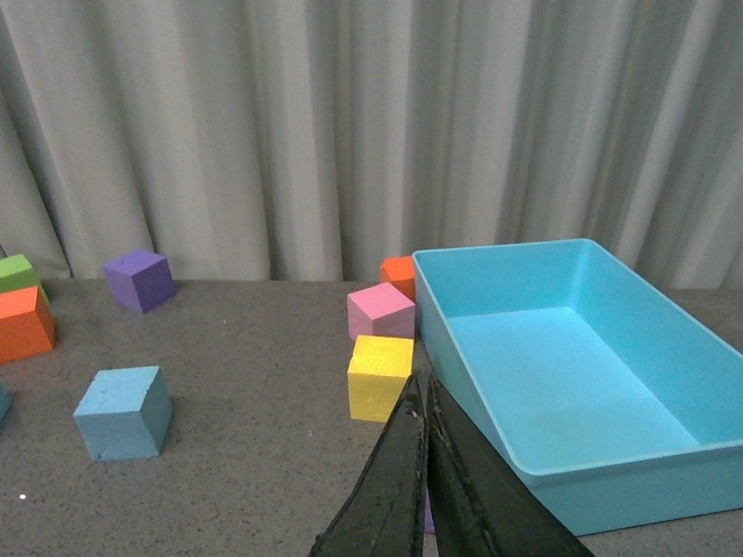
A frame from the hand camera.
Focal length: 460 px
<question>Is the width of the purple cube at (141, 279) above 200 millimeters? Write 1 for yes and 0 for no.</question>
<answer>0</answer>
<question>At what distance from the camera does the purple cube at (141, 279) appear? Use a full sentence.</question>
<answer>The purple cube at (141, 279) has a depth from the camera of 610 millimeters.</answer>
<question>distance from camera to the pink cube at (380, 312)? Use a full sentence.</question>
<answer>The pink cube at (380, 312) sits 512 millimeters from the camera.</answer>
